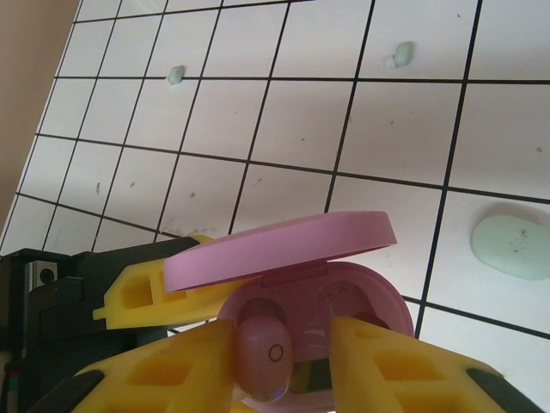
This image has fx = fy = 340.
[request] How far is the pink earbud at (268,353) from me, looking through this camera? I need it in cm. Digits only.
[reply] 8.3
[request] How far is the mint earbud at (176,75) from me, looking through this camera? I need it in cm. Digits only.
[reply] 43.7
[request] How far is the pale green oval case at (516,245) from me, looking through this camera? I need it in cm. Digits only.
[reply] 24.2
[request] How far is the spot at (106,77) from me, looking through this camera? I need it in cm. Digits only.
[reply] 50.6
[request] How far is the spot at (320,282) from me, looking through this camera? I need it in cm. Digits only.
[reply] 10.1
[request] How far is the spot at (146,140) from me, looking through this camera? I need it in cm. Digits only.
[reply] 44.6
